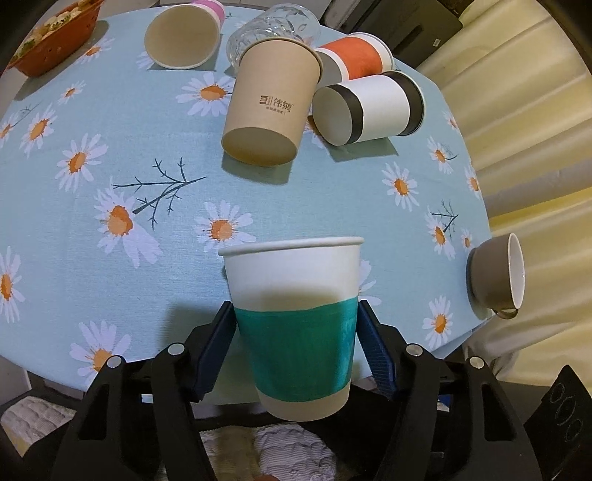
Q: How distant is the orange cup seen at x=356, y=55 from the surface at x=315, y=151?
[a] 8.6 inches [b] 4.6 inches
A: b
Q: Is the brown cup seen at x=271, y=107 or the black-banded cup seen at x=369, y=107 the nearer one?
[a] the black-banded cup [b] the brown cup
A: b
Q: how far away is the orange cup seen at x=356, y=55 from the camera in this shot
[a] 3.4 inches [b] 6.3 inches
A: b
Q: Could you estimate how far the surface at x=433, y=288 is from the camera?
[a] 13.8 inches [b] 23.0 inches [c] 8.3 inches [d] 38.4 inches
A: c
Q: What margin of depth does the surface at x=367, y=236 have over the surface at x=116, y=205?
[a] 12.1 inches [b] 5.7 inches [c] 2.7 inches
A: c
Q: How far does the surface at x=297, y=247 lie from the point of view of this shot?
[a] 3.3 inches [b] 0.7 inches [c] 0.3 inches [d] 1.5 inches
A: a
